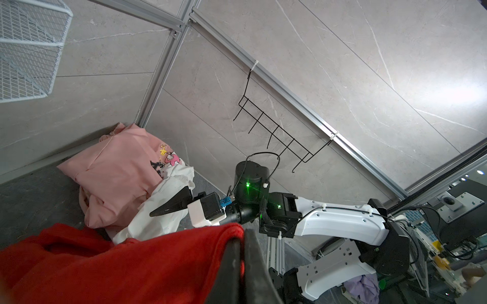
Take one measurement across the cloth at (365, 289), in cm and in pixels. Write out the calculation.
Physical span ≈ 12.3 cm
Opposite edges: (349, 292), (379, 287)
Apparent span = √((379 − 349)² + (292 − 287)²) = 30 px
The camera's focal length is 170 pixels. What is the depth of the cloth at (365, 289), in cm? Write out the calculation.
Distance = focal length × physical span ÷ apparent span = 170 × 12.3 ÷ 30 = 69.7 cm
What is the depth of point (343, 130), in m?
0.62
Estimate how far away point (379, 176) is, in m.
0.62
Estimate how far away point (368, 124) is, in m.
0.60
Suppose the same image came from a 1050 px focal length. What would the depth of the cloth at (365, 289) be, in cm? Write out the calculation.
Distance = focal length × physical span ÷ apparent span = 1050 × 12.3 ÷ 30 = 430.5 cm
